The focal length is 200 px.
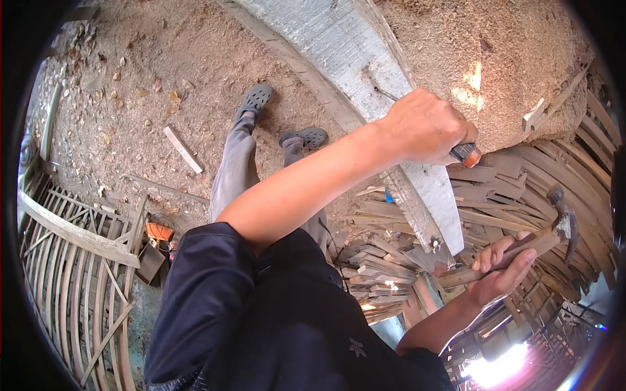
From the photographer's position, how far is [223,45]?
0.670 m

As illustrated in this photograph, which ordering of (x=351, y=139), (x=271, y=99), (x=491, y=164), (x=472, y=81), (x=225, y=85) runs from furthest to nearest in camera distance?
(x=491, y=164)
(x=271, y=99)
(x=225, y=85)
(x=472, y=81)
(x=351, y=139)

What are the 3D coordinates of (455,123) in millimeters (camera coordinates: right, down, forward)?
(137, -73, 161)

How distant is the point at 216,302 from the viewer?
15.0 centimetres

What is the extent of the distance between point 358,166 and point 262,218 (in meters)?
0.120

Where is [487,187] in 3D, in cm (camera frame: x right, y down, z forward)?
(143.0, -6.8, 127.4)

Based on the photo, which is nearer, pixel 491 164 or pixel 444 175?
pixel 444 175

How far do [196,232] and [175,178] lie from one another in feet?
4.051

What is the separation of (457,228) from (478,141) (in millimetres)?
386

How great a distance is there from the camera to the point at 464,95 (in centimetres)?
42.9

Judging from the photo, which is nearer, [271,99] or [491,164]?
[271,99]

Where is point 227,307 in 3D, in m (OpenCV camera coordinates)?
(-0.087, 0.105, 0.153)

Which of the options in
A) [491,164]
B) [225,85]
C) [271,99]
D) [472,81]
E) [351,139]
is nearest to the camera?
[351,139]

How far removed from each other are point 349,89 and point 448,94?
0.423 meters

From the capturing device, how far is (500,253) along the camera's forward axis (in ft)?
0.573

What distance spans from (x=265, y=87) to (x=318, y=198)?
0.896 m

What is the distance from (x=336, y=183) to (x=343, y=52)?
172 mm

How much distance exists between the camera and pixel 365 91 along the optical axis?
0.836 feet

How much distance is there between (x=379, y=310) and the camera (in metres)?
3.274

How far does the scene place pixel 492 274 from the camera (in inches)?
6.91

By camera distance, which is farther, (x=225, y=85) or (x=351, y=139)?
(x=225, y=85)

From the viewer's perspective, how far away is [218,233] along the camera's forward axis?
202 millimetres

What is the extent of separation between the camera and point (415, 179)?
16.27 inches
